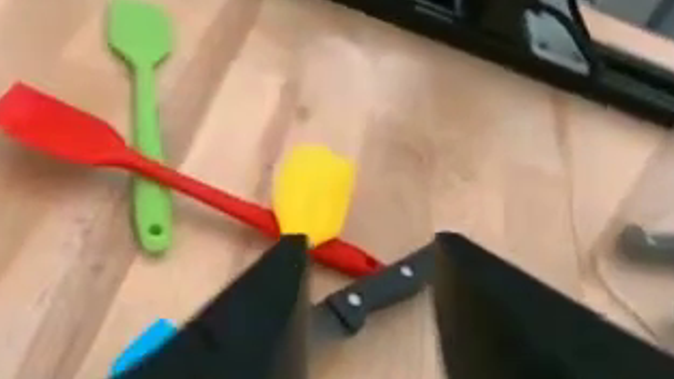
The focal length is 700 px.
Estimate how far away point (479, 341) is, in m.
0.083
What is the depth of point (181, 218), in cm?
34.0
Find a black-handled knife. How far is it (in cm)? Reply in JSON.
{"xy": [395, 285], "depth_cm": 32.7}
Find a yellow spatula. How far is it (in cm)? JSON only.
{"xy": [313, 184], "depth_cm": 35.7}
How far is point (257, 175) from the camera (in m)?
0.378
